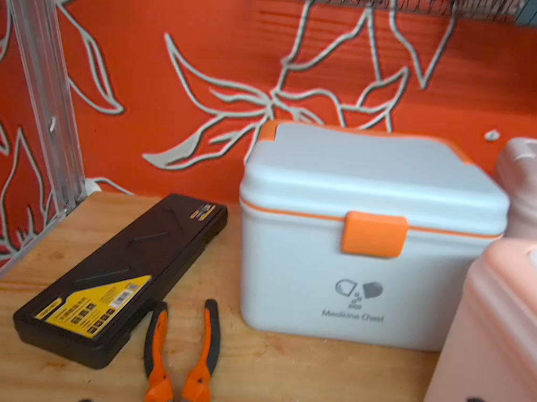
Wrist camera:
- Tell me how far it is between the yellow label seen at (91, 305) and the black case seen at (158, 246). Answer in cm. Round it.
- A string stretched from the yellow label seen at (91, 305) to the black case seen at (158, 246) would measure 10 cm.
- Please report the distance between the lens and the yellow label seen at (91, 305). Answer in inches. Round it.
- From where the picture was taken, the yellow label seen at (91, 305) is about 12 in away.
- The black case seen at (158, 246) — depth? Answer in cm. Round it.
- Measured from the camera, the black case seen at (158, 246) is 39 cm away.
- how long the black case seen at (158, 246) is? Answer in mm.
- In the real world, the longest dimension of the black case seen at (158, 246) is about 239 mm.
